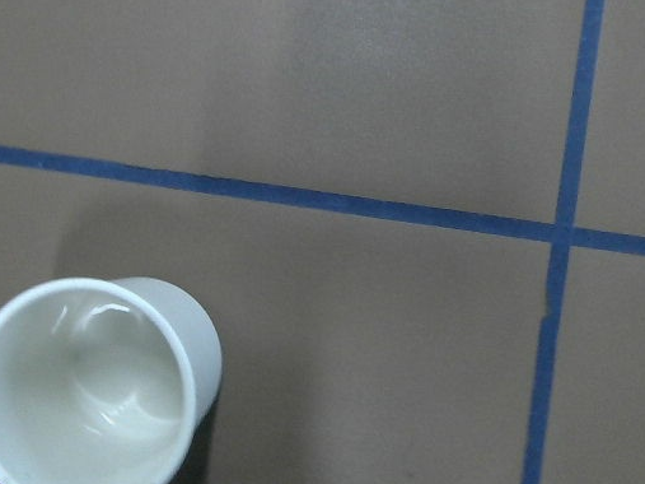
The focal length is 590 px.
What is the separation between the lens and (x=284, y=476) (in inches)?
12.48

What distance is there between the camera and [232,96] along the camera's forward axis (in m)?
0.318

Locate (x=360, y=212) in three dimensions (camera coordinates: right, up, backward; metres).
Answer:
(0.020, 0.016, -0.317)

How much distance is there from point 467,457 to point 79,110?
28.1cm

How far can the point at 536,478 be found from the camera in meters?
0.315

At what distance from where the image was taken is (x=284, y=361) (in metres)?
0.317

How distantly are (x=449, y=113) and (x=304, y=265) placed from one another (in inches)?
4.41

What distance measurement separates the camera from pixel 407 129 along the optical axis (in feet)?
1.039

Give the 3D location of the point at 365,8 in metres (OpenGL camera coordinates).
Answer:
(0.023, 0.126, -0.317)

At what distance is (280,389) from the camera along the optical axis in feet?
1.041

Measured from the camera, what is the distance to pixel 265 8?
1.042ft

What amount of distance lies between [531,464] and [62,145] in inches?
11.97

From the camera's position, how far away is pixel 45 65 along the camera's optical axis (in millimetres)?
319

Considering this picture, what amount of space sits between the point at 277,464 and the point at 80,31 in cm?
26.0

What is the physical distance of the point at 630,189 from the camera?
1.033ft

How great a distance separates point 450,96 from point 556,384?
0.161 m

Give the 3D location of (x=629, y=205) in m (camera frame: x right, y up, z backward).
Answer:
(0.160, 0.019, -0.315)

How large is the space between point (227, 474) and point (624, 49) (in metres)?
0.309
